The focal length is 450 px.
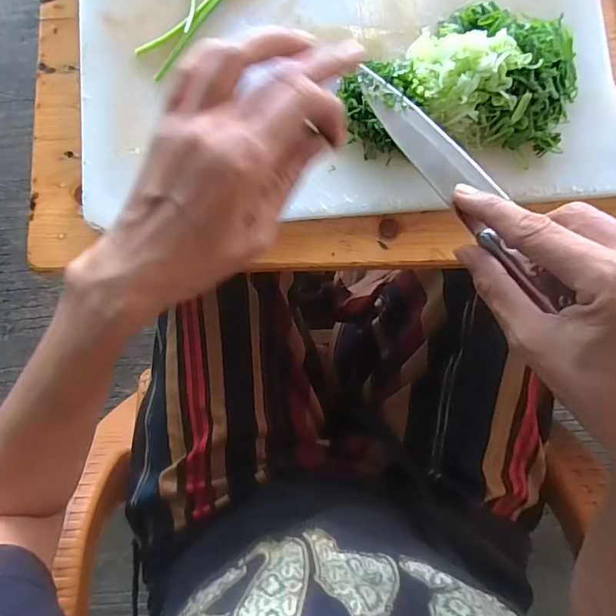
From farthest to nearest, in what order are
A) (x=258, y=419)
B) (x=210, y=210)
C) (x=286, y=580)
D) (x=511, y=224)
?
(x=258, y=419), (x=286, y=580), (x=511, y=224), (x=210, y=210)

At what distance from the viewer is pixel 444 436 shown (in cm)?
46.7

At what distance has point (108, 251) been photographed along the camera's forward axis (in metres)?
0.204

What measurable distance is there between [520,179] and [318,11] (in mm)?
170

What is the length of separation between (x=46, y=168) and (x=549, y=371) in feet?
1.058

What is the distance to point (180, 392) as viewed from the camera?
44.6 centimetres

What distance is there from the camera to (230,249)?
20.4 centimetres

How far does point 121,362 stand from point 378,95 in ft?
2.496

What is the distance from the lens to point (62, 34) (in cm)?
29.6

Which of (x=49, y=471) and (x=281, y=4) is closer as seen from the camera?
(x=49, y=471)

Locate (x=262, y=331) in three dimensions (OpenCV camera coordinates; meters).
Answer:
(-0.049, 0.024, 0.460)

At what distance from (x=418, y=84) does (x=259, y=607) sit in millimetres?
300

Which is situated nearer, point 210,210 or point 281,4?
point 210,210

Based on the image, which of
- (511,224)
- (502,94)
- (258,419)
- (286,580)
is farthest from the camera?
(258,419)

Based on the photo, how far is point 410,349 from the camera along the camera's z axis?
0.494m

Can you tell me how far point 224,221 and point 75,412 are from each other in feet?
0.473

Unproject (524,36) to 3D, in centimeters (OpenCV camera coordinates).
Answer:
(12.3, -15.8, 27.2)

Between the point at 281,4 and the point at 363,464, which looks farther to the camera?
the point at 363,464

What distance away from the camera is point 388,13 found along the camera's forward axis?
11.72 inches

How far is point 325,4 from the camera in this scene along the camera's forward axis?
296mm

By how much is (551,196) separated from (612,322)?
12.9 centimetres

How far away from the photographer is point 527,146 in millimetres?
296

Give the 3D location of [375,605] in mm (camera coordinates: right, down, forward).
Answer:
(33, 154, 249)
